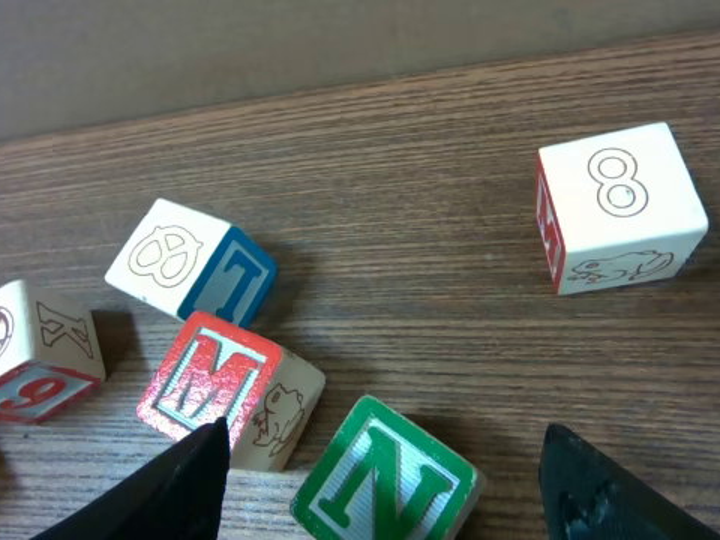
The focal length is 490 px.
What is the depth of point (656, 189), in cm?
10.9
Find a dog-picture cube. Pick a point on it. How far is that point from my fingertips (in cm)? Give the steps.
Where the fingertips would meet: at (382, 447), depth ≈ 9.5 cm
Dog-picture cube: at (20, 342), depth ≈ 13.7 cm
Forward = object depth - fingertip depth = 13.7 - 9.5 = 4.2 cm
Right of the fingertips ≈ -10.3 cm
Down from the fingertips ≈ -1.4 cm
Straight-line distance = sqrt(forward^2 + right^2 + down^2) = sqrt(4.2^2 + (-10.3)^2 + (-1.4)^2) = 11.2 cm
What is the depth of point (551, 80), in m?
0.166
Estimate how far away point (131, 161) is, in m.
0.202
